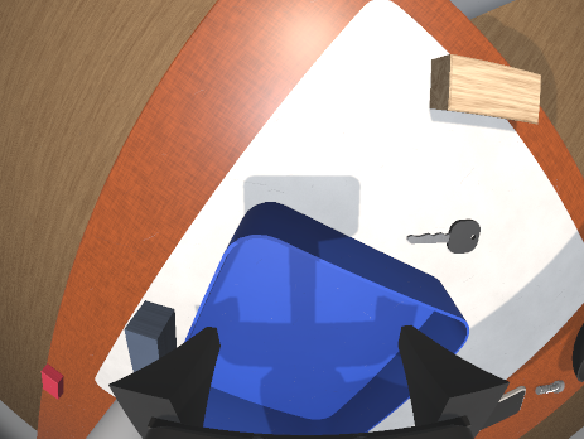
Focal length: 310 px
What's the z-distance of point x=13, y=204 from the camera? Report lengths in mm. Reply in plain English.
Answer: In this image, the depth of point x=13, y=204 is roughly 1090 mm.
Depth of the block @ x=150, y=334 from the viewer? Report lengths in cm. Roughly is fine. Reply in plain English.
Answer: Relative to the camera, the block @ x=150, y=334 sits at a depth of 21 cm.
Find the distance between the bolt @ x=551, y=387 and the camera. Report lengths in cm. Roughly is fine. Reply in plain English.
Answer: In this image, the depth of the bolt @ x=551, y=387 is roughly 27 cm.
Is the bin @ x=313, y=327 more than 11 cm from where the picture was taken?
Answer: yep
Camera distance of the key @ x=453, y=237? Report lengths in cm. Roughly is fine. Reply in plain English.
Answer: The distance between the lens and the key @ x=453, y=237 is 20 cm.
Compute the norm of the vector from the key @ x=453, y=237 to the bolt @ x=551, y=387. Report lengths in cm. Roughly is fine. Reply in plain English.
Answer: The distance of the key @ x=453, y=237 from the bolt @ x=551, y=387 is about 33 cm.
